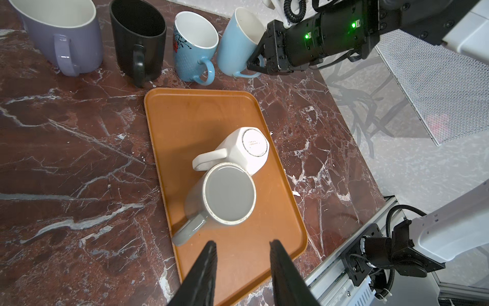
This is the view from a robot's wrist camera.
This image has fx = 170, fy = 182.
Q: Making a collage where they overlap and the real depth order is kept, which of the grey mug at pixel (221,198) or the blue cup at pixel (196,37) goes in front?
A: the grey mug
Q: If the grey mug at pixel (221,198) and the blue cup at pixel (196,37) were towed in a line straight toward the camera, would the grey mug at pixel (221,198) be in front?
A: yes
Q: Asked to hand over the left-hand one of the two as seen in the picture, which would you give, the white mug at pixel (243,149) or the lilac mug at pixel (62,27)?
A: the lilac mug
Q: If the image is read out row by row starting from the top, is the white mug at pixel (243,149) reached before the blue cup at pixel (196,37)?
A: no
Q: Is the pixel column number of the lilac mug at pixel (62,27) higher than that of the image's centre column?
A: no
